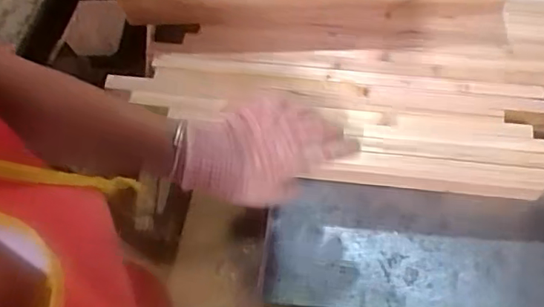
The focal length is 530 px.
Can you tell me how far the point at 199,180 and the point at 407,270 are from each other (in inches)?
10.50

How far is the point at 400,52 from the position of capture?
669 millimetres

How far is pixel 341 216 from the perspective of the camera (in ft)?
2.155

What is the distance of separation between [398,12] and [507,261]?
1.135ft

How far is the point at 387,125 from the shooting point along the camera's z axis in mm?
632

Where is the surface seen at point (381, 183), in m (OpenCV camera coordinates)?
(0.139, 0.037, 0.652)

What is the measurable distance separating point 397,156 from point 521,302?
22.4 cm

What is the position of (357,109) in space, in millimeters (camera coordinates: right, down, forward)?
(108, -54, 648)

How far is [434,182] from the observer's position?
626 mm

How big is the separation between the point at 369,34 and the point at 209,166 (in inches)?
11.70

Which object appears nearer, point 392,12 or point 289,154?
point 289,154

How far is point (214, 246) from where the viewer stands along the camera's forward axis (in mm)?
1426

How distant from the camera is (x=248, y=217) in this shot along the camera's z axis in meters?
1.440

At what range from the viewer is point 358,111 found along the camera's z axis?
0.647m

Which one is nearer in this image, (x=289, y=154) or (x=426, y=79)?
(x=289, y=154)

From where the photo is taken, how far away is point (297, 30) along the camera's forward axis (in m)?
0.699

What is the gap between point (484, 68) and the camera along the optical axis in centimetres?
64.5

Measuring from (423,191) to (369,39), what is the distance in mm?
211

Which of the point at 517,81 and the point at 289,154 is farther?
the point at 517,81

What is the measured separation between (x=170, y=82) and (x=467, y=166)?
1.264 feet

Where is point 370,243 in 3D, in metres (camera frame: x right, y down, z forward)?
(0.122, 0.110, 0.635)
